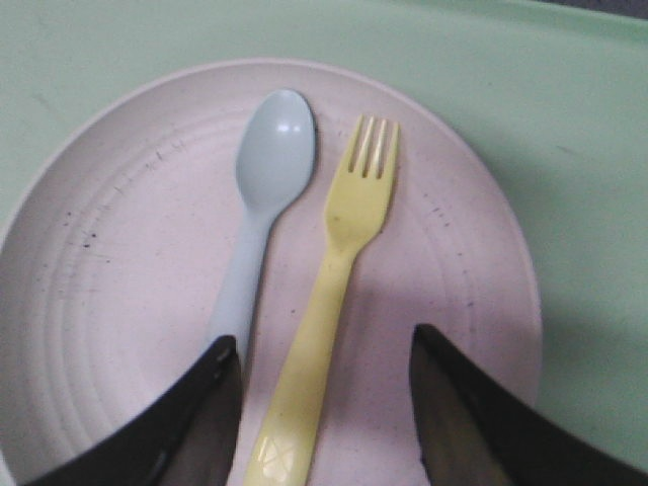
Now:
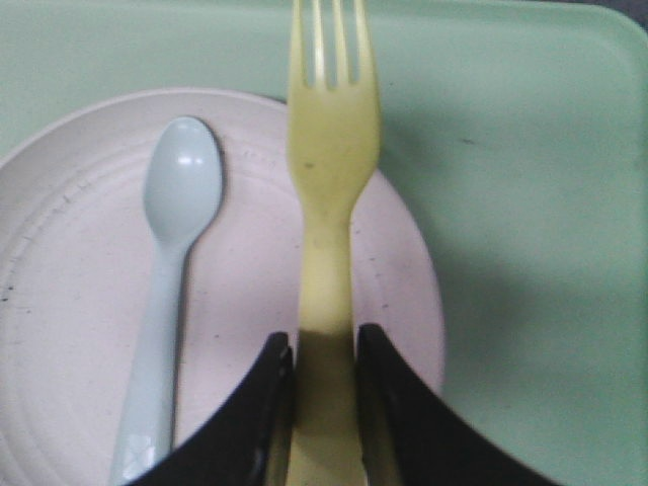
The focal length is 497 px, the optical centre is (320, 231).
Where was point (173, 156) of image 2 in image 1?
[270, 127]
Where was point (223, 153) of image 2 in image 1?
[317, 130]
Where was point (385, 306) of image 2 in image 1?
[470, 304]
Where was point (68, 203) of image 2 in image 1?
[160, 159]
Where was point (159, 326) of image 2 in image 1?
[237, 292]
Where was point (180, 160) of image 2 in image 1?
[276, 132]
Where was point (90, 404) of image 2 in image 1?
[159, 362]
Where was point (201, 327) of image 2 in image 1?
[279, 299]
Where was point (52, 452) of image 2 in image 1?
[113, 406]
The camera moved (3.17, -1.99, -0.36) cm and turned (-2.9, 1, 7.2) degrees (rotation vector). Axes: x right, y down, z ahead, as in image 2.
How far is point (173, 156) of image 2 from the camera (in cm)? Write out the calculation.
Same point in image 1: (270, 127)
Lens distortion: small
Without the rotation = (270, 127) rotated by (2.9, -1, -7.2) degrees = (246, 108)
Disparity in x = 246 - 173 = 73 px
Pixels from centre = 246 - 320 = -74 px
Depth = (focal length · move right - pixels from centre · move ahead) / disparity = (497 · 3.17 - (-74) · (-0.36)) / 73 = (1575.49 - 26.64) / 73 = 1548.85 / 73 = 21.2 cm
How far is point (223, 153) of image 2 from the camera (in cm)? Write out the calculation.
Same point in image 1: (317, 130)
Lens distortion: small
Without the rotation = (317, 130) rotated by (2.9, -1, -7.2) degrees = (294, 105)
Disparity in x = 294 - 223 = 71 px
Pixels from centre = 294 - 320 = -26 px
Depth = (focal length · move right - pixels from centre · move ahead) / disparity = (497 · 3.17 - (-26) · (-0.36)) / 71 = (1575.49 - 9.36) / 71 = 1566.13 / 71 = 22.1 cm
